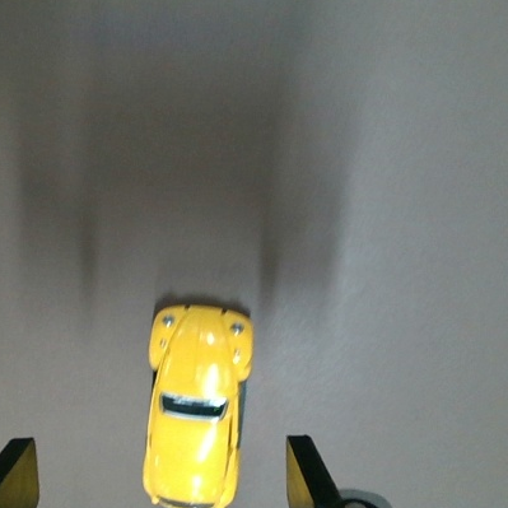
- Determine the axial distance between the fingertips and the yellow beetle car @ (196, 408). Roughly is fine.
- 4 centimeters along the approach axis.
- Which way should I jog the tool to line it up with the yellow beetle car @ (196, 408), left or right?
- My answer: right.
